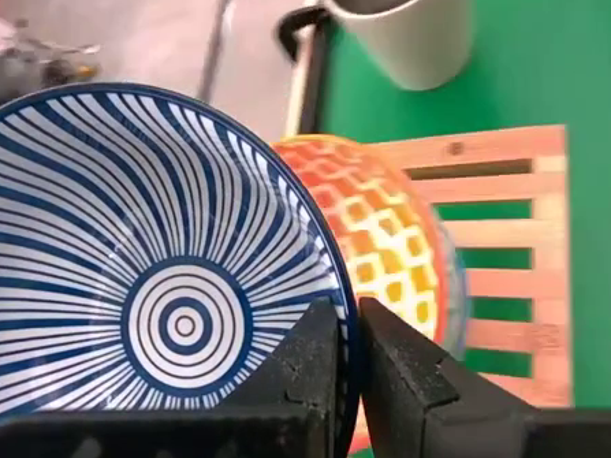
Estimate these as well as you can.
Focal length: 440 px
Query: what is distance between the point at <2, 241> and the point at <316, 15>
A: 164.0 cm
B: 76.9 cm
C: 112.3 cm
D: 52.7 cm
Result: D
Query: Compare the depth of the point at <361, 349> and the point at <502, 32>. Which is farther?
A: the point at <502, 32>
B: the point at <361, 349>
Result: A
Query: Tell me the distance from the camera to the point at <440, 120>.
A: 23.8 cm
B: 46.3 cm
Result: B
Query: What's the depth to the point at <295, 257>?
A: 5.9 cm
B: 4.0 cm
C: 8.5 cm
D: 12.3 cm
Result: D
Query: What is the range offset of the point at <316, 15> behind the point at <185, 213>?
A: 70.0 cm
B: 112.5 cm
C: 43.6 cm
Result: C
Query: Tell me the distance from the viewpoint to the point at <2, 241>.
A: 6.7 cm
B: 3.3 cm
C: 13.6 cm
Result: C
